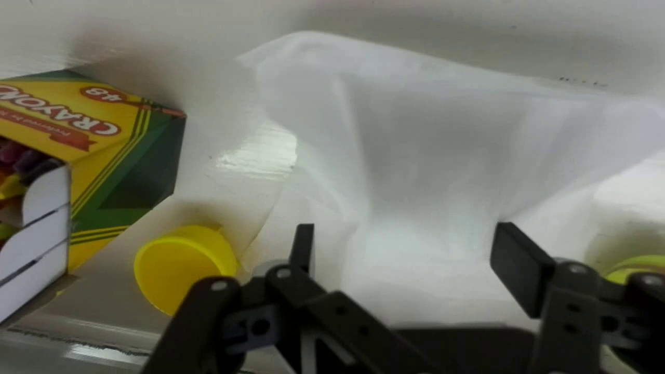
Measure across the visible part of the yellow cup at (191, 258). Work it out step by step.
Physical size ≈ 6.0 cm
Endpoints: (141, 290), (226, 237)
Apparent size = √((226 - 141)² + (290 - 237)²) = 100 px
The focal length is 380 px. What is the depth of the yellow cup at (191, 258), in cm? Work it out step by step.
Depth = focal length × physical size / apparent size = 380 × 6.0 / 100 = 22.8 cm
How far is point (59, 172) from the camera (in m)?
0.140
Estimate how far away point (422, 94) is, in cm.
19.3
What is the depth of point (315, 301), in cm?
9.7
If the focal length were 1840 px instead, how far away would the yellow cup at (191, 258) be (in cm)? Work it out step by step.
Depth = focal length × physical size / apparent size = 1840 × 6.0 / 100 = 110.4 cm
